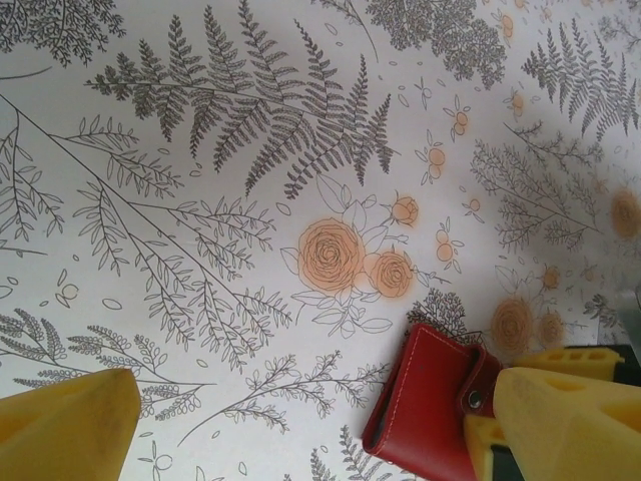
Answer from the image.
- please estimate depth for the spot at (223,66)
[cm] A rough figure will do.
= 19
- Which sits further from the lens, the spot at (122,308) or the spot at (377,89)?
= spot at (377,89)
- I want the one farther from the camera, the spot at (533,179) or the card holder located at (426,401).
= spot at (533,179)
- How much distance separates the camera from the spot at (462,436) in cm? A rough figure will do.
= 22
